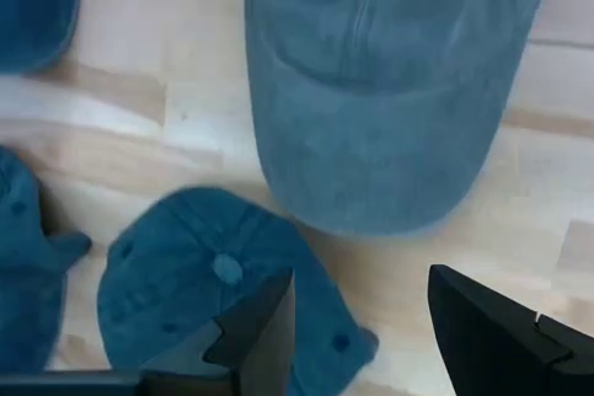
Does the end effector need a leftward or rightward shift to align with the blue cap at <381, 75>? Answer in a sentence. Relative to the end effector, the blue cap at <381, 75> falls on the right.
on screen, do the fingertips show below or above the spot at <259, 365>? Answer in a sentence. In the image, the fingertips are above the spot at <259, 365>.
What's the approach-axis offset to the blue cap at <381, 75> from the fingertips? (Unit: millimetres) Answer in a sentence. The forward distance from the fingertips along the approach axis to the blue cap at <381, 75> is 109 millimetres.
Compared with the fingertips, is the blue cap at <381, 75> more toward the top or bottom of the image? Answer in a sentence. The blue cap at <381, 75> is nearer the top of the image than the fingertips.
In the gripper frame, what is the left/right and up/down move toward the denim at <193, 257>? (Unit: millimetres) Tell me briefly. You'd move 92 millimetres to the left and 43 millimetres down.
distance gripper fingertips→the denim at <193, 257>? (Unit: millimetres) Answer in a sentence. The gap from the gripper tips to the denim at <193, 257> is around 148 millimetres.
